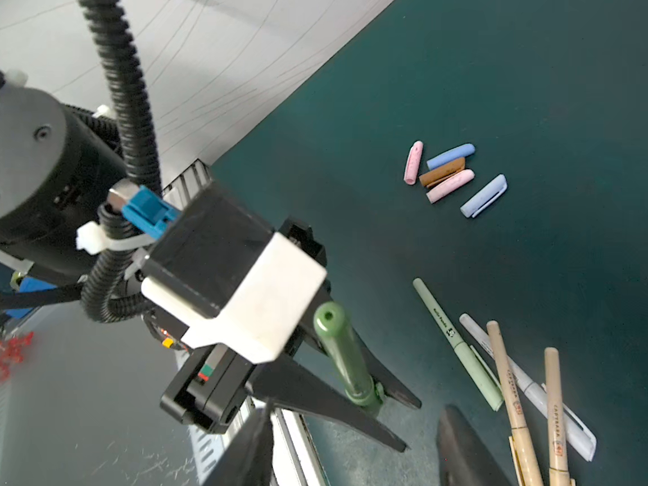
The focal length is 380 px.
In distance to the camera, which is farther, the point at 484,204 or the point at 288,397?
the point at 484,204

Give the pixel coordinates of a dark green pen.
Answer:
[343,353]

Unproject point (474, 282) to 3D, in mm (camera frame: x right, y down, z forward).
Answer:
(156, 37, 381)

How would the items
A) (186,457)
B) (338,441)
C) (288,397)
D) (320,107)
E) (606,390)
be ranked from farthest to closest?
(320,107) → (186,457) → (338,441) → (606,390) → (288,397)

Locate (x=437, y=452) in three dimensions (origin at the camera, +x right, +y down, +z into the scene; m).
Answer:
(0.023, 0.039, 0.078)

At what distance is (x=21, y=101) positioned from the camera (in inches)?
6.26

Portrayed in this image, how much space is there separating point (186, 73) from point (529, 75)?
54.5cm

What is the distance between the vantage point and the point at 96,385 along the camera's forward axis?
2.021 ft

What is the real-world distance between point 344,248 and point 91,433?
1.412ft

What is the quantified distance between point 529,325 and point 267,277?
312mm

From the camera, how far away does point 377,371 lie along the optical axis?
191 millimetres

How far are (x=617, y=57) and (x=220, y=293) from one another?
519mm

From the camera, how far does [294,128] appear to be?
65.5cm

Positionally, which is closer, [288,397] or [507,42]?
[288,397]

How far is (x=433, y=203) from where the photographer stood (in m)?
0.45

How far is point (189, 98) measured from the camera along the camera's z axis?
684mm

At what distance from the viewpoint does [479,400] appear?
0.34 metres

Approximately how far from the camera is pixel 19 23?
0.54 metres
